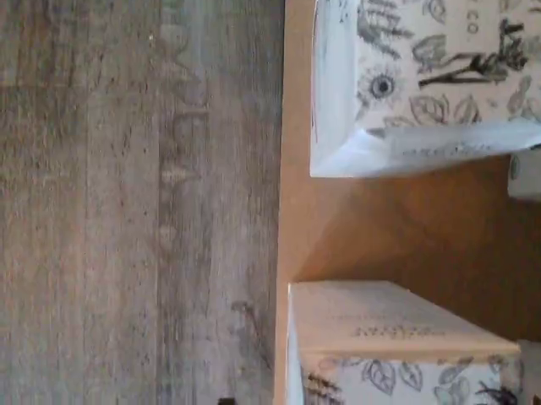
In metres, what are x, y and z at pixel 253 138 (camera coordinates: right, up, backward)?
(-0.019, 0.058, -0.401)

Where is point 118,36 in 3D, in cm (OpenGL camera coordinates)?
(-12.3, 13.5, -39.7)

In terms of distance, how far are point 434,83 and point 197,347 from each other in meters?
0.312

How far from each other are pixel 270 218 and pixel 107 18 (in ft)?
0.654

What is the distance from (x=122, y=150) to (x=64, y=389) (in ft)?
0.622

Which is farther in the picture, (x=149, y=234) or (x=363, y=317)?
(x=149, y=234)

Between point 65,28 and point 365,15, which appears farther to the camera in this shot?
point 65,28

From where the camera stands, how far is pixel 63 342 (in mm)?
395

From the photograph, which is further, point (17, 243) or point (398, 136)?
point (17, 243)

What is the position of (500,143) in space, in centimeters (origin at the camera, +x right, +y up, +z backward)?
(6.9, 2.1, -16.0)

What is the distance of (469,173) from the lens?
12.98 inches

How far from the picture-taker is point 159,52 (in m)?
0.398

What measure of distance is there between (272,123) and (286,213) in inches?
3.94

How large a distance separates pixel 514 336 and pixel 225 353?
0.208 m

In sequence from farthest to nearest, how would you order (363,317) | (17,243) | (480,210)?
(17,243) → (480,210) → (363,317)

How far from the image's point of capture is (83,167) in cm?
39.5

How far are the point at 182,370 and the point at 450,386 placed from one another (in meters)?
0.296

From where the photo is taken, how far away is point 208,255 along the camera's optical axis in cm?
39.9

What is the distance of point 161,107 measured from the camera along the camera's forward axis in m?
0.398

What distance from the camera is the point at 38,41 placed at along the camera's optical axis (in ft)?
1.294

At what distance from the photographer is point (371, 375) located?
141mm

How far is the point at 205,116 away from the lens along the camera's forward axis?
39.9 centimetres

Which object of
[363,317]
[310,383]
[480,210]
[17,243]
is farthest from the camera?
[17,243]
